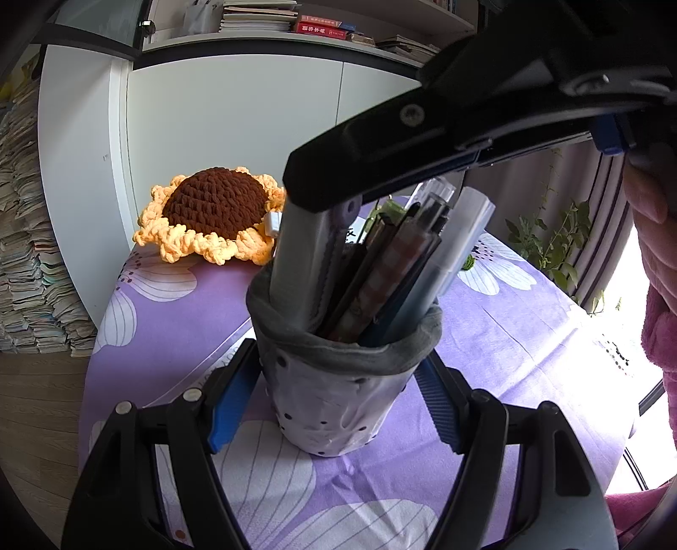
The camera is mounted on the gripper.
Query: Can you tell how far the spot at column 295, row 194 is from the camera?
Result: 6.4 cm
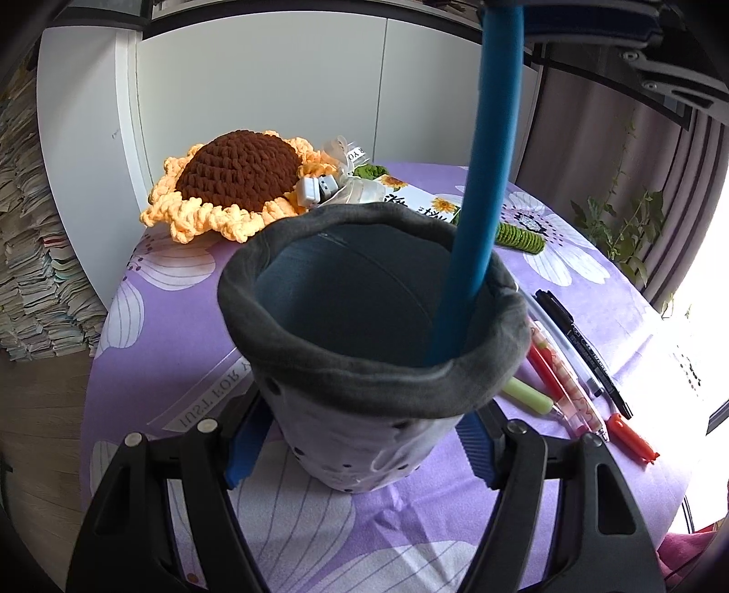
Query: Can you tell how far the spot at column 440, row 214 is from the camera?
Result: 24.4 cm
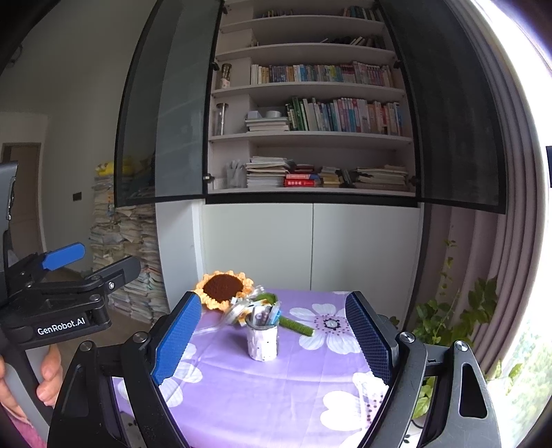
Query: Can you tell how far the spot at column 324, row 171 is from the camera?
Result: 102.7 cm
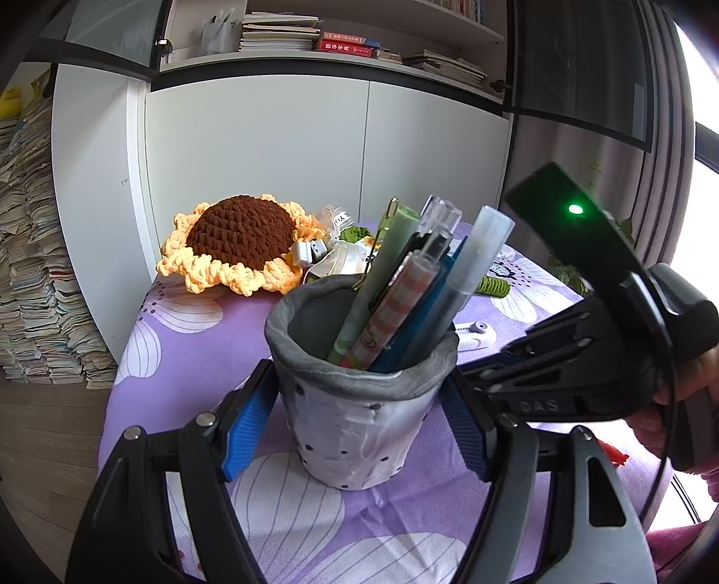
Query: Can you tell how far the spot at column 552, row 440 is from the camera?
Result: 6.2 cm
